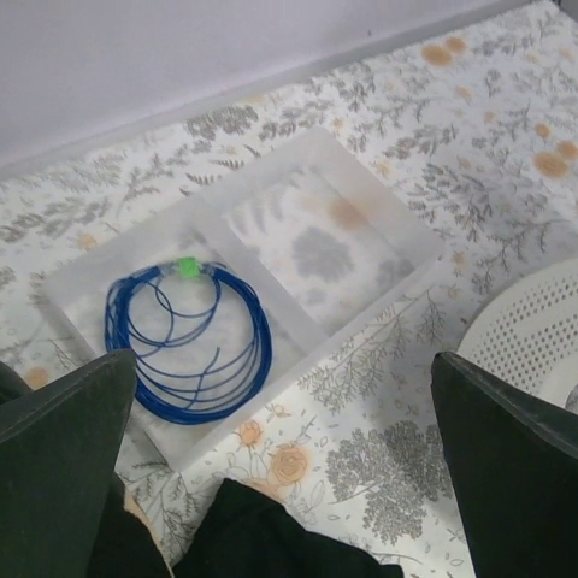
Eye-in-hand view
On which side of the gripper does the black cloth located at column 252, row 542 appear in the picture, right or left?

Left

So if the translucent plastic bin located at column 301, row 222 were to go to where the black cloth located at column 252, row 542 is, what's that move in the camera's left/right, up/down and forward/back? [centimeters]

Left: 3.7 cm / down: 24.1 cm / back: 15.5 cm

